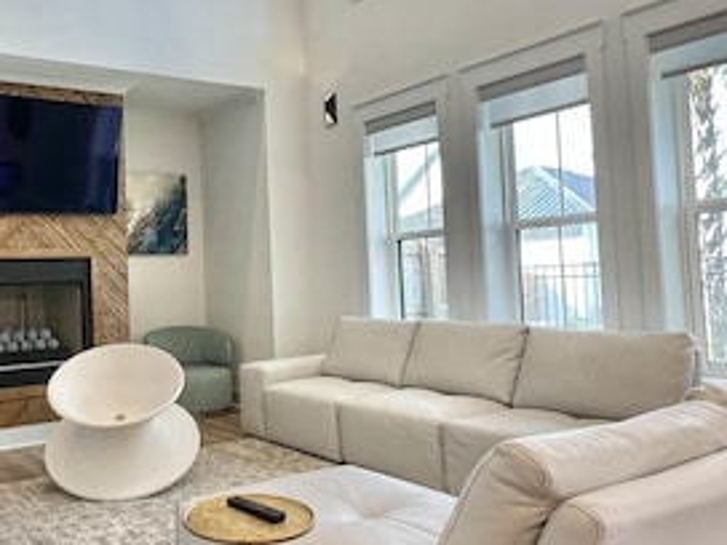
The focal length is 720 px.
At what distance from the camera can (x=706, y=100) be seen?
13.7 feet

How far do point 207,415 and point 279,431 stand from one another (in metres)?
1.18

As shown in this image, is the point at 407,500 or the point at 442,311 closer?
the point at 407,500

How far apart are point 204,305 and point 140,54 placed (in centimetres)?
242

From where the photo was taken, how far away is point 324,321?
617 centimetres

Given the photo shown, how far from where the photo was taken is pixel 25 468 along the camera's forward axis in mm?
4132

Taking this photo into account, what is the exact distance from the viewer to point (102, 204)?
5214 mm

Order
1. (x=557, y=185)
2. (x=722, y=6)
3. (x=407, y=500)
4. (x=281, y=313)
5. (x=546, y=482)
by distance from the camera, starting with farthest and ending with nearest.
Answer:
(x=281, y=313) → (x=557, y=185) → (x=722, y=6) → (x=407, y=500) → (x=546, y=482)

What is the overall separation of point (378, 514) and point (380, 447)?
1.66 m

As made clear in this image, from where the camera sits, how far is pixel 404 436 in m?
3.99

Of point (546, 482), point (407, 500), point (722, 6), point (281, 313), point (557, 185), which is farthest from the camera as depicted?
point (281, 313)

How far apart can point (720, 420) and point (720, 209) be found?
250cm

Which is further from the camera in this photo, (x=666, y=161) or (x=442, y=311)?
(x=442, y=311)

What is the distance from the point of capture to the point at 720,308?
13.7 ft

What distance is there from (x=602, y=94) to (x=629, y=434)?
312 centimetres

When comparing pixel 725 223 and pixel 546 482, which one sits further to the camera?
pixel 725 223

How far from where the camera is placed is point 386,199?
5.89 metres

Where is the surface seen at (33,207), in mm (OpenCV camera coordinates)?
(-2390, -475, 4832)

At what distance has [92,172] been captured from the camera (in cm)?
513

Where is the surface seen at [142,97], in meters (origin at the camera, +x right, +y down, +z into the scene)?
(-1.89, -1.49, 5.84)

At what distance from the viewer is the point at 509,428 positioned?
369 cm

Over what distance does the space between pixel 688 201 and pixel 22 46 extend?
414cm

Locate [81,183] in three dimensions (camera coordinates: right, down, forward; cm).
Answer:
(-212, -67, 508)
